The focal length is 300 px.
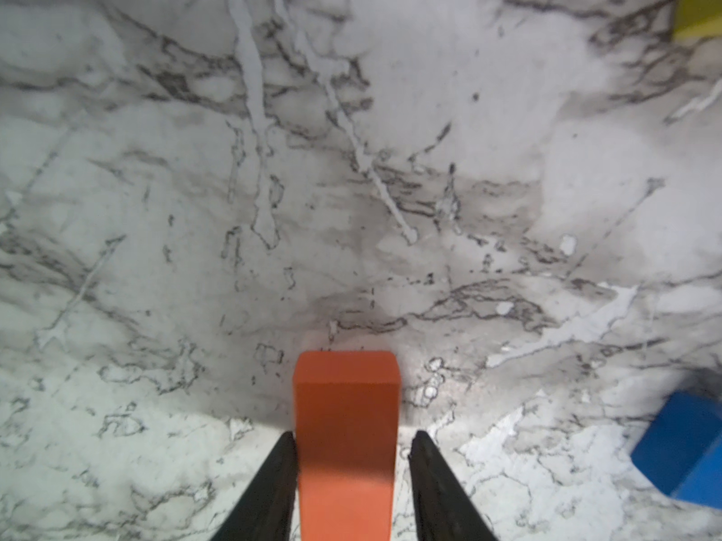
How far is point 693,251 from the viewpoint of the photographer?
9.2 cm

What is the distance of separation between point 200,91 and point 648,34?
10.8 centimetres

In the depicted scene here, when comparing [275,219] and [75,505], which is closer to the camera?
[275,219]

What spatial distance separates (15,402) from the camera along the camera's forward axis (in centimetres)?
9.4

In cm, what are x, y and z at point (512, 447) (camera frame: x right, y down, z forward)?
(5.4, 5.9, 10.9)

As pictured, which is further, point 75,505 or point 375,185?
point 75,505

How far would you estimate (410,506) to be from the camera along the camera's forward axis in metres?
0.12

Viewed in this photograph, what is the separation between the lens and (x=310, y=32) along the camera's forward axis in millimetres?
71

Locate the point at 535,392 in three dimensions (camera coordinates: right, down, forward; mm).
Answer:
(58, 39, 103)

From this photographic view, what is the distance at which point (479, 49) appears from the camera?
74 millimetres

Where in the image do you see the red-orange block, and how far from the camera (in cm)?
(346, 411), 8.2 cm

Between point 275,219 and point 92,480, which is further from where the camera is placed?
point 92,480

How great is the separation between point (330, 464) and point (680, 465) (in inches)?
4.37

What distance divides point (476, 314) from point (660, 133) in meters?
0.06

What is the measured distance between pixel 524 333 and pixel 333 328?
0.195 feet

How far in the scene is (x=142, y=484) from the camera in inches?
4.16

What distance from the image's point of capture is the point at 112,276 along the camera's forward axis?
0.277ft

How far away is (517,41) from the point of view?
74mm
